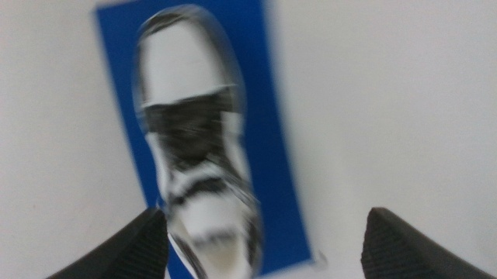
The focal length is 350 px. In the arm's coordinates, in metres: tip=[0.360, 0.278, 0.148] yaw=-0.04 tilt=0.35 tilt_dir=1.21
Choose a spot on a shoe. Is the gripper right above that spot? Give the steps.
Shoe: pixel (194, 147)
Where the gripper would land: (248, 196)
Error right in the image ≈ -0.027 m
Error up in the image ≈ 0.026 m
Image right, in the arm's axes = (cos(yaw), sin(yaw)) = (cos(-0.04), sin(-0.04)) = (0.999, -0.040)
Image up, in the arm's axes = (-sin(yaw), cos(yaw)) = (0.040, 0.999)
Move = error right · image right + error up · image up = -0.027 · (0.999, -0.040) + 0.026 · (0.040, 0.999) = (-0.026, 0.027) m
New position = tip + move = (0.360, 0.278) + (-0.026, 0.027) = (0.334, 0.305) m
Distance to move = √((-0.026)² + 0.027²) = 0.037 m
Lined up (within 0.02 m)? 0.037 ≥ 0.02, so no
